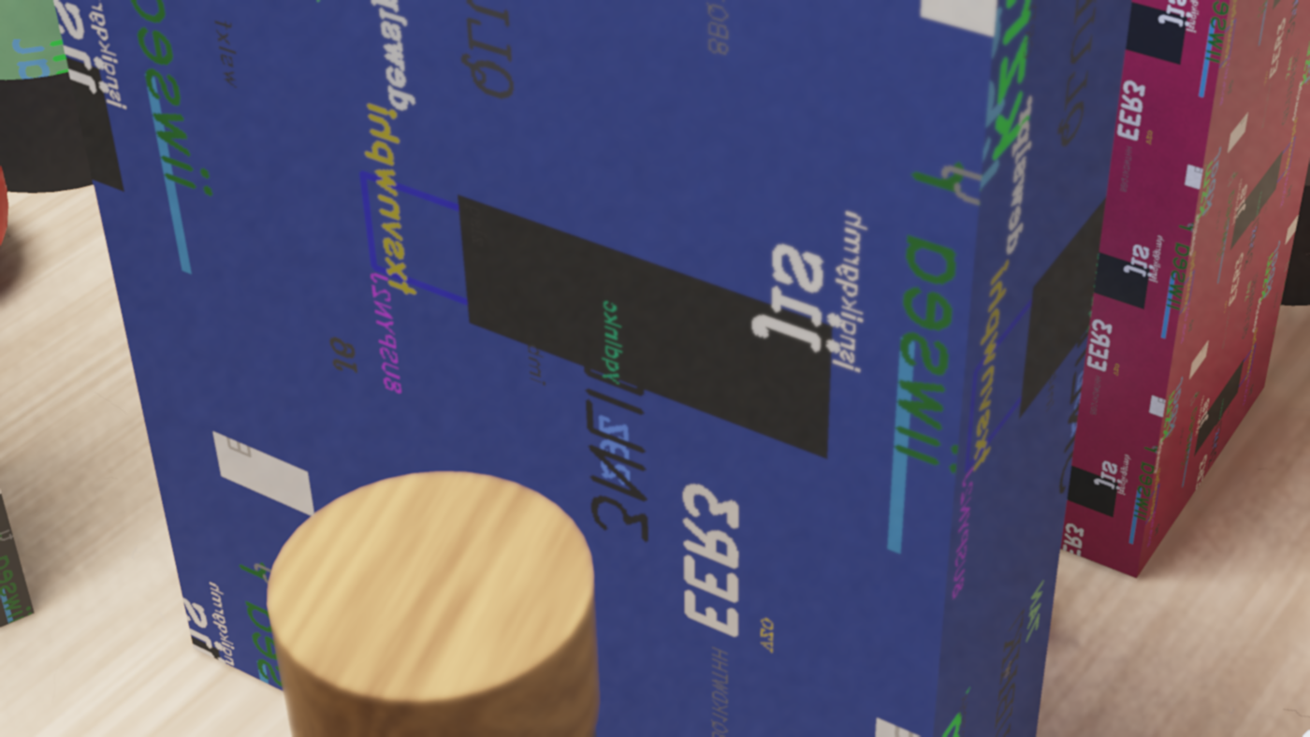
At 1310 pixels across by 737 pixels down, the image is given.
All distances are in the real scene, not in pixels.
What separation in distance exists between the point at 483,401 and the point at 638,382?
0.128 feet

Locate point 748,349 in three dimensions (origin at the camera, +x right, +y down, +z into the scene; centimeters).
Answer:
(1.5, -0.3, 36.2)

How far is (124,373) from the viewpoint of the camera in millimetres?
600

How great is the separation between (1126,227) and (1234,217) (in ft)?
0.112

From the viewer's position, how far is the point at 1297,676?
50.5 centimetres

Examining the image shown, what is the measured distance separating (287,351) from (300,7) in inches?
3.23

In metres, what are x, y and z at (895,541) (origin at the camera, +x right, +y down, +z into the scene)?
(0.040, 0.029, 0.368)

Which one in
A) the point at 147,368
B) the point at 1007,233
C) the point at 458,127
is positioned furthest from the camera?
the point at 147,368

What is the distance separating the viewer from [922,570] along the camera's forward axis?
1.210 ft

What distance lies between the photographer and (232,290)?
43.1 centimetres

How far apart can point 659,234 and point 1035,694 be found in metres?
0.146

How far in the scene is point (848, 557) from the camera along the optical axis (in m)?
0.377

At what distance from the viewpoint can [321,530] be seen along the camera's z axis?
210 mm

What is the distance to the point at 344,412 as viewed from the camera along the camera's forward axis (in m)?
0.433

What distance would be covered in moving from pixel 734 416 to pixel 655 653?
0.068 metres

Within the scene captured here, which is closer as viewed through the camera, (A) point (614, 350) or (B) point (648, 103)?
(B) point (648, 103)

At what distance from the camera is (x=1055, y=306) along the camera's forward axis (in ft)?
1.213

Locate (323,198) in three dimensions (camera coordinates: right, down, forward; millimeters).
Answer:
(-60, -31, 400)

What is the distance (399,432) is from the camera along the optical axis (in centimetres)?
42.7

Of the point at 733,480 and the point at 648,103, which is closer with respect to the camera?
the point at 648,103

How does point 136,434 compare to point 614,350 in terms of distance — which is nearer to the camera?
point 614,350

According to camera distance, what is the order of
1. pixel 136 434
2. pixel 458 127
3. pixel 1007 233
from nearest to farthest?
pixel 1007 233 < pixel 458 127 < pixel 136 434

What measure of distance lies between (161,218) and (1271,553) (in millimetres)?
277
